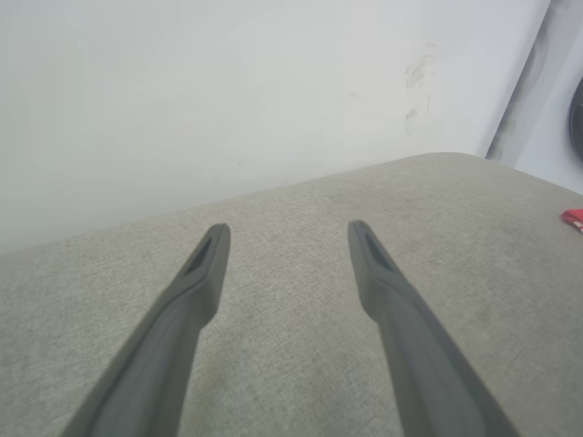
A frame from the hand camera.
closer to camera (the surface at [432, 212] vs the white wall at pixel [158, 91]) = surface at [432, 212]
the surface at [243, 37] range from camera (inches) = 16.2
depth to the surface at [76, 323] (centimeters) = 18.3
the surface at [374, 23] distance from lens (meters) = 0.512
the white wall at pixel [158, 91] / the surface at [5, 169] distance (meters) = 0.197
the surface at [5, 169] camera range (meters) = 0.343
